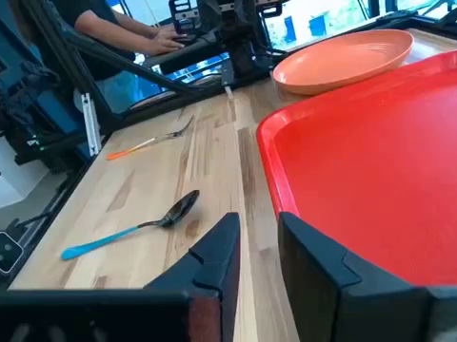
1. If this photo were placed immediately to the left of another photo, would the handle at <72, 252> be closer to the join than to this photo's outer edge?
no
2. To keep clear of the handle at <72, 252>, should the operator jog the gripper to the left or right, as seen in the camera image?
right
